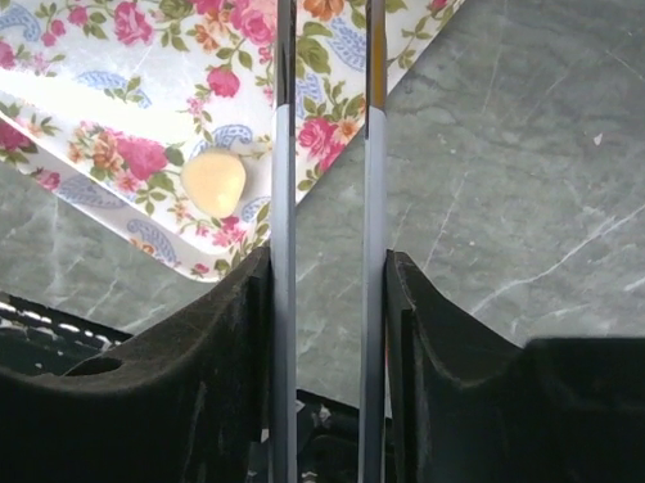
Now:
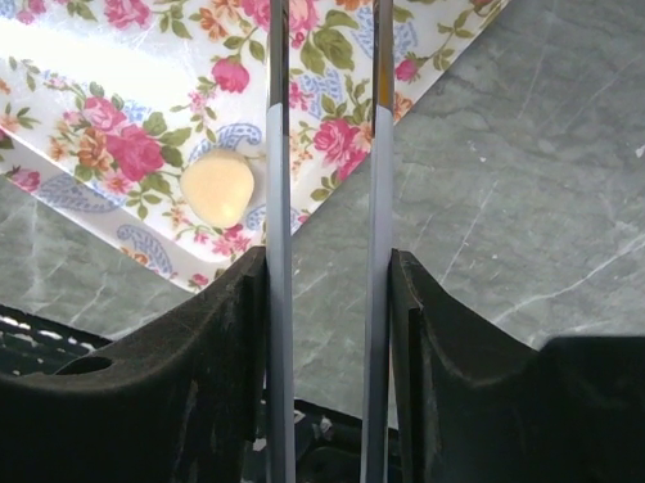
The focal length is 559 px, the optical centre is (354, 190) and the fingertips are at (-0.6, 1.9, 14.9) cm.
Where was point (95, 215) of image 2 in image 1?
[108, 210]
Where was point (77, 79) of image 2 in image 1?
[92, 90]
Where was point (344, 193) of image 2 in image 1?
[329, 186]
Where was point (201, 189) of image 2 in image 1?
[199, 184]
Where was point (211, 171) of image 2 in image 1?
[207, 167]
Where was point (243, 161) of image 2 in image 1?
[236, 157]
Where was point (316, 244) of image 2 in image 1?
[306, 235]
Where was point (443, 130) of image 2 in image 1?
[415, 125]
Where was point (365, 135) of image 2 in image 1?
[343, 130]
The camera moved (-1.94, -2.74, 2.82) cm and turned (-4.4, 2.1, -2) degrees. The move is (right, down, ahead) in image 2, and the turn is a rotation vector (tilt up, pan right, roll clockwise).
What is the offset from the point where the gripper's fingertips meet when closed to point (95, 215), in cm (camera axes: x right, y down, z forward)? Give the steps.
In image 1: (108, 210)
Lens distortion: small
With the camera's turn undone = (108, 210) rotated by (4.4, -2.1, 2) degrees = (83, 158)
Shift in y = 158 - 215 = -57 px
Pixels from centre = 158 - 190 = -32 px
Depth = (focal length × move down - pixels from centre × move ahead) / shift = (559 × (-2.74) - (-32) × 2.82) / (-57) = (-1531.66 - (-90.24)) / (-57) = -1441.42 / (-57) = 25.3 cm
Right of the camera = (x - centre x) × depth / focal length = (95 - 354) × 25.3 / 559 = -11.7 cm
Down from the camera = (y - centre y) × depth / focal length = (215 - 190) × 25.3 / 559 = 1.1 cm
From the fingertips = (right, down, depth) - fingertips = (-11.7, 1.1, 25.3) - (-0.6, 1.9, 14.9) = (-11.1, -0.8, 10.4) cm
Is that point where the fingertips would close? no
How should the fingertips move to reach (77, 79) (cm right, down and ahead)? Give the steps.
In image 1: (92, 90)
Lens distortion: small
With the camera's turn undone = (92, 90) rotated by (4.4, -2.1, 2) degrees = (66, 33)
Shift in y = 33 - 79 = -46 px
Pixels from centre = 33 - 190 = -157 px
Depth = (focal length × move down - pixels from centre × move ahead) / shift = (559 × (-2.74) - (-157) × 2.82) / (-46) = (-1531.66 - (-442.74)) / (-46) = -1088.92 / (-46) = 23.7 cm
Right of the camera = (x - centre x) × depth / focal length = (77 - 354) × 23.7 / 559 = -11.7 cm
Down from the camera = (y - centre y) × depth / focal length = (79 - 190) × 23.7 / 559 = -4.7 cm
From the fingertips = (right, down, depth) - fingertips = (-11.7, -4.7, 23.7) - (-0.6, 1.9, 14.9) = (-11.1, -6.6, 8.8) cm
Is that point where the fingertips would close? no
